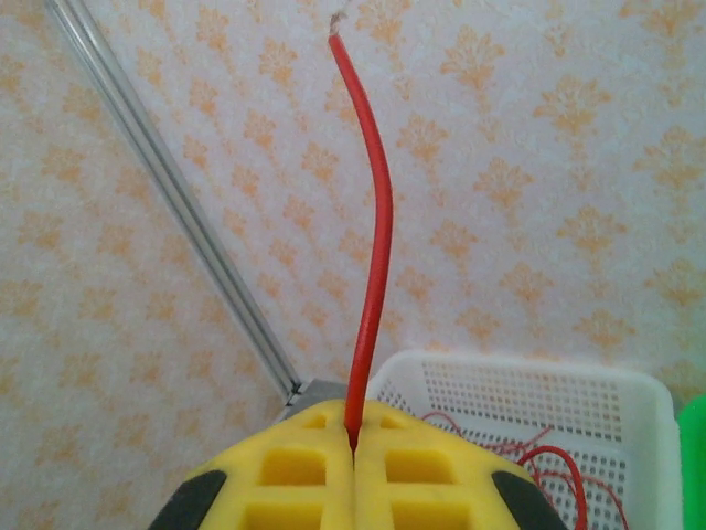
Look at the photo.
- What's the depth of the spot at pixel column 38, row 468 in this frame, in centimetres? Reply in plain English.
- I'd estimate 54.7 cm.
- Estimate depth: the spot at pixel column 266, row 142. (in centimetres) Reply in plain English.
- Roughly 56.0 cm.
- How much more depth does the spot at pixel column 74, row 403 have than the spot at pixel column 554, row 118, in centimetres? Reply in plain English.
- By about 20.9 cm.
